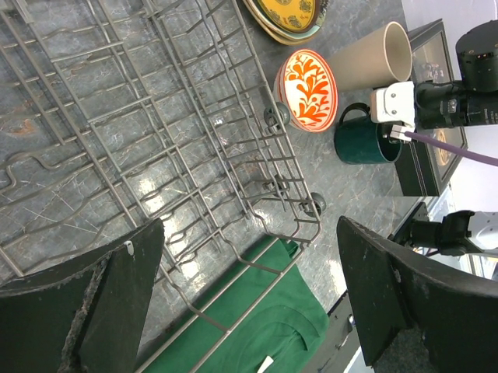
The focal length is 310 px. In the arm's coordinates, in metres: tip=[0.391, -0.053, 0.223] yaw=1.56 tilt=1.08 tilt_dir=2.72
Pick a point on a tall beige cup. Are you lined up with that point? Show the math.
Tall beige cup: pixel (376, 61)
Spot straight below the gripper: (129, 215)
Gap right in the image ≈ 0.305 m
Gap up in the image ≈ 0.214 m
Image right, in the arm's axes = (cos(yaw), sin(yaw)) = (cos(1.56), sin(1.56)) = (0.011, 1.000)
Image up, in the arm's axes = (-sin(yaw), cos(yaw)) = (-1.000, 0.011)
Move = gap right × image right + gap up × image up = 0.305 × (0.011, 1.000) + 0.214 × (-1.000, 0.011) = (-0.211, 0.307) m
Target = tip + move = (0.391, -0.053) + (-0.211, 0.307) = (0.180, 0.254) m
Length of the move = √((-0.211)² + 0.307²) = 0.373 m
Lined up (within 0.02 m)? 0.373 ≥ 0.02, so no
